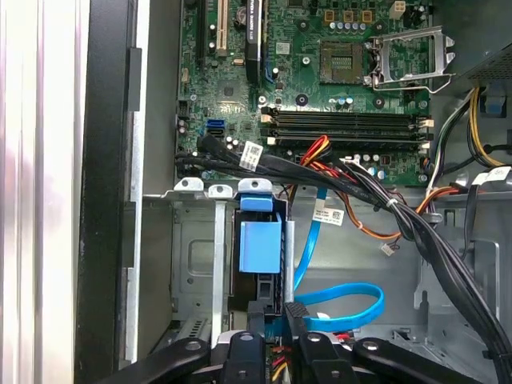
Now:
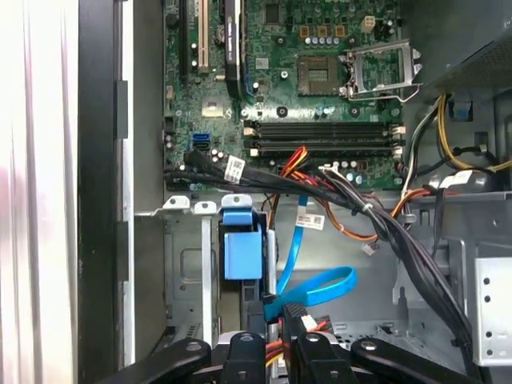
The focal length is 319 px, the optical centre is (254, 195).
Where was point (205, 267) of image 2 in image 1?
[217, 258]
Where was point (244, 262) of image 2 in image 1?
[261, 254]
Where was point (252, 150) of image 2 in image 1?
[269, 139]
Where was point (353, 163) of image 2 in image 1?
[375, 157]
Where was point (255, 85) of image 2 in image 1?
[275, 70]
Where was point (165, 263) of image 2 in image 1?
[172, 254]
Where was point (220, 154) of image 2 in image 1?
[235, 142]
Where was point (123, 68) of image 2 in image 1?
[137, 34]
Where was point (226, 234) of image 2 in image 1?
[243, 223]
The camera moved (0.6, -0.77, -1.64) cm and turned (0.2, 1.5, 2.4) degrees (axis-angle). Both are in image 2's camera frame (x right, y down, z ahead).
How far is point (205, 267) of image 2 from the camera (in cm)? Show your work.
Match in image 1: (217, 258)
Lens distortion: small
Corrected for the turn = (217, 258) rotated by (-0.2, -1.5, -2.4) degrees = (211, 261)
Disparity in x = 211 - 205 = 6 px, too small to triangulate
Depth by eye ≈ 18.2 cm
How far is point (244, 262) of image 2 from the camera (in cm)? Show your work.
Match in image 1: (261, 254)
Lens distortion: small
Corrected for the turn = (261, 254) rotated by (-0.2, -1.5, -2.4) degrees = (255, 255)
Disparity in x = 255 - 244 = 11 px
Pixels from centre = 255 - 254 = 1 px
Depth = (focal length * move right - pixels from centre * move ahead) / disparity = (319 * 0.6 - 1 * (-1.64)) / 11 = (191.4 - (-1.64)) / 11 = 193.04 / 11 = 17.5 cm
